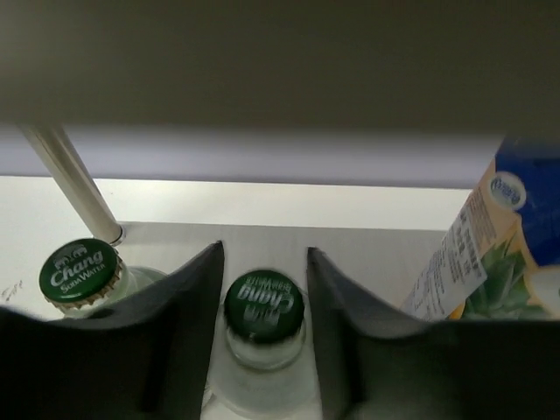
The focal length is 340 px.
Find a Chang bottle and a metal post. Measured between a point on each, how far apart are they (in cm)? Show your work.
Chang bottle: pixel (263, 365), depth ≈ 11.1 cm
Metal post: pixel (49, 140), depth ≈ 23.8 cm
Difference across the image ≈ 18.6 cm
Depth difference = 23.8 - 11.1 = 12.7 cm
Total distance = √(difference across the image² + depth difference²) = √(18.6² + 12.7²) = 22.5 cm
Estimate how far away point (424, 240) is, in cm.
33.5
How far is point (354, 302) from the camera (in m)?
0.09
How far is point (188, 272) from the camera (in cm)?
10.6
